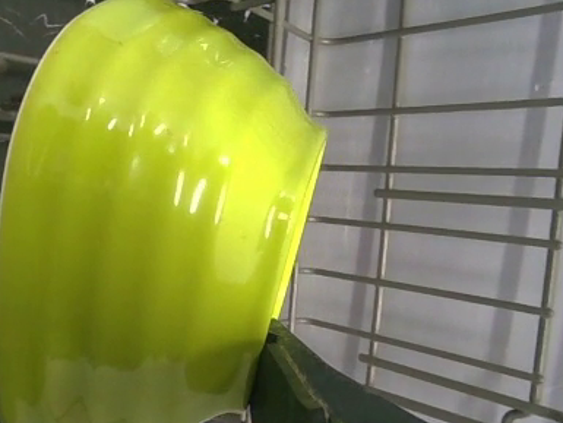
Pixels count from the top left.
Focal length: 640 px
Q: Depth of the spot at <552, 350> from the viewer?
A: about 0.30 m
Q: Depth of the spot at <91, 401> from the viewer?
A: about 0.11 m
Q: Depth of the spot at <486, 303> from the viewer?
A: about 0.31 m
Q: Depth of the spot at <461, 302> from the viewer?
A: about 0.32 m
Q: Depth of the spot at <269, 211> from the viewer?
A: about 0.12 m
